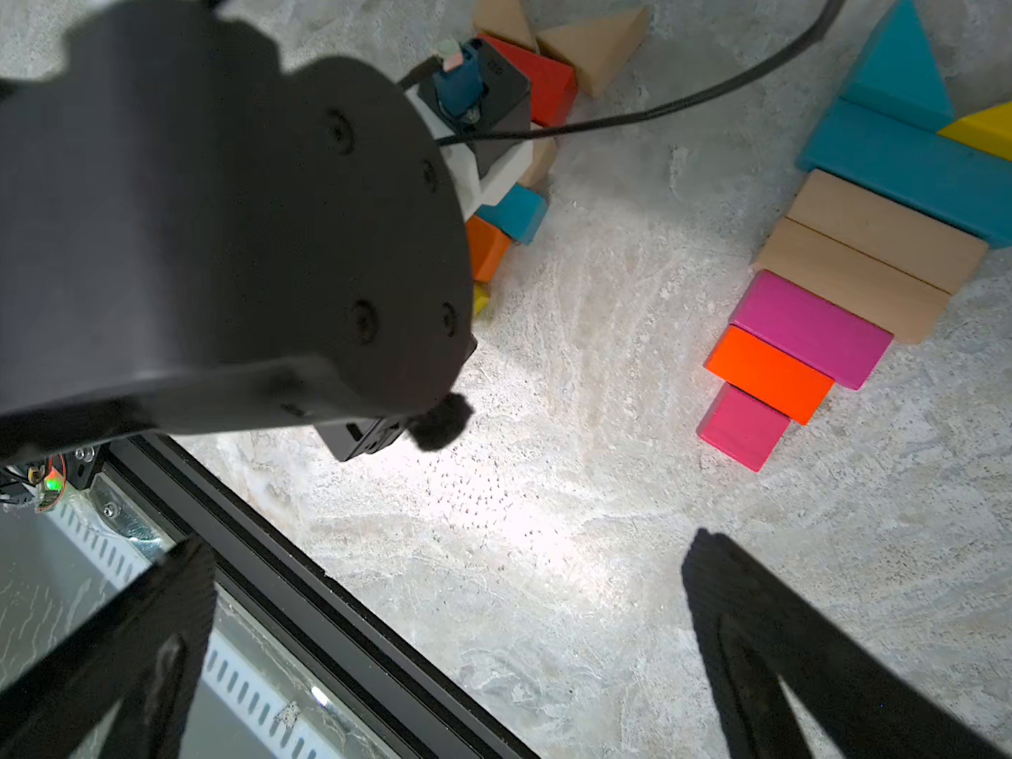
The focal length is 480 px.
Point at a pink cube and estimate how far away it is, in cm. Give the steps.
Pixel: (743, 423)
Opposite edges: (726, 454), (758, 400)
Apparent size = sqrt((758 - 726)^2 + (454 - 400)^2) = 63 px
Actual size: about 3.0 cm
Distance from the camera = focal length * actual size / apparent size = 480 * 3.0 / 63 = 22.9 cm
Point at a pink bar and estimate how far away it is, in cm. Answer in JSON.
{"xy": [810, 327], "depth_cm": 23.4}
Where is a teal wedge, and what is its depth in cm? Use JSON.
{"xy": [899, 63], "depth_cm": 21.5}
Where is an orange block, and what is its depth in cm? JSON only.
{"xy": [770, 371], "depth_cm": 24.0}
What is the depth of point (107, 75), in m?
0.061
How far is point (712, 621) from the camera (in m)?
0.088
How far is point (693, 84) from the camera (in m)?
0.267
